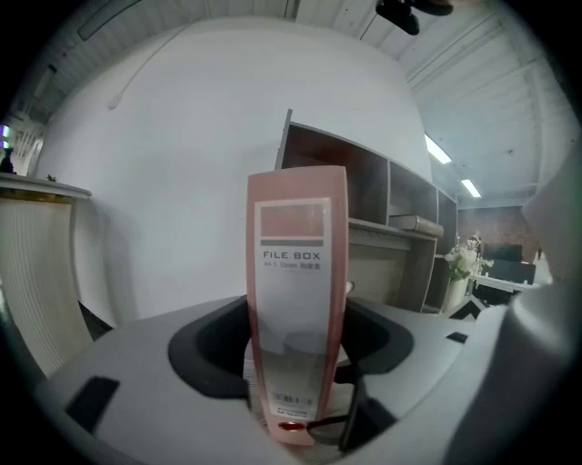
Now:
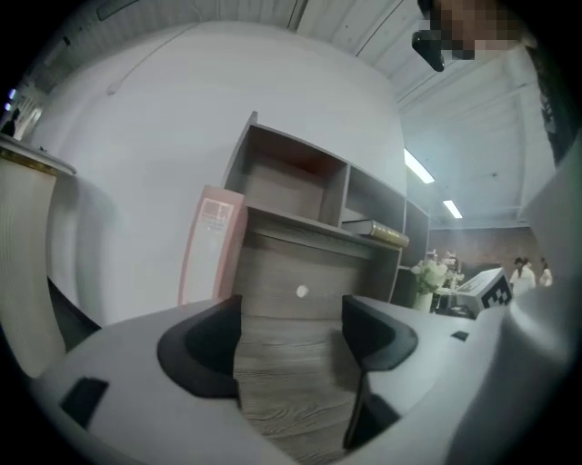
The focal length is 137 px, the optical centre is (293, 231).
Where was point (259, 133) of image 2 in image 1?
[297, 131]
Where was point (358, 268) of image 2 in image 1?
[398, 259]
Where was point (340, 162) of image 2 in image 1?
[379, 157]
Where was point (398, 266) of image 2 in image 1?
[434, 255]
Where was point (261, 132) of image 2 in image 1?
[299, 130]
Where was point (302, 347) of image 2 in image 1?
hidden
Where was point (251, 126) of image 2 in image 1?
[290, 126]
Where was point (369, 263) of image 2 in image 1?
[408, 254]
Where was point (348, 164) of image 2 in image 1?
[388, 160]
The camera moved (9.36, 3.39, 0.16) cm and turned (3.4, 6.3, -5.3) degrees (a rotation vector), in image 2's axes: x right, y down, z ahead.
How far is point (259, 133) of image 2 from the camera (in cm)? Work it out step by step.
Match in image 1: (297, 131)
Lens distortion: too large to triangulate
Estimated depth ≈ 32.2 cm
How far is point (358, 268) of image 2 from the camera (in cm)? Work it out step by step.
Match in image 1: (398, 259)
Lens distortion: too large to triangulate
Estimated depth ≈ 53.8 cm
